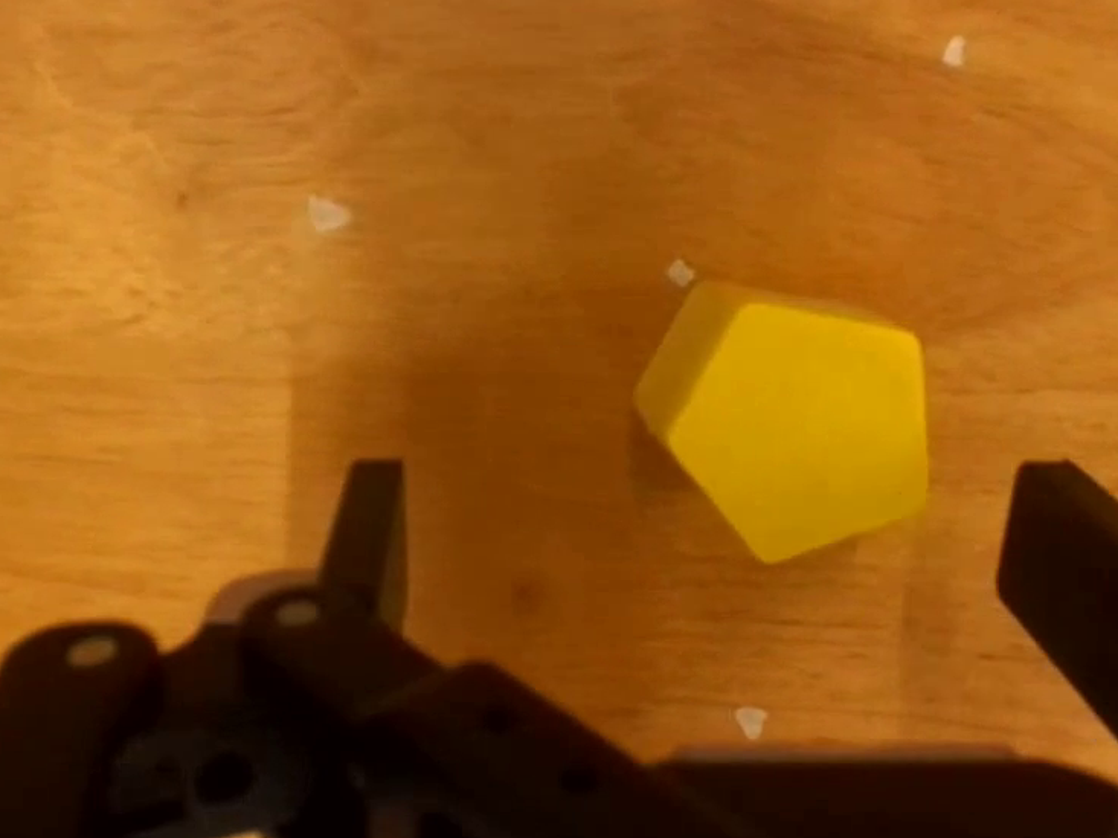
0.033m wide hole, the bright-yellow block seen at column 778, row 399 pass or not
Nope.
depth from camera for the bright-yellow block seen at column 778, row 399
Depth: 0.157m.
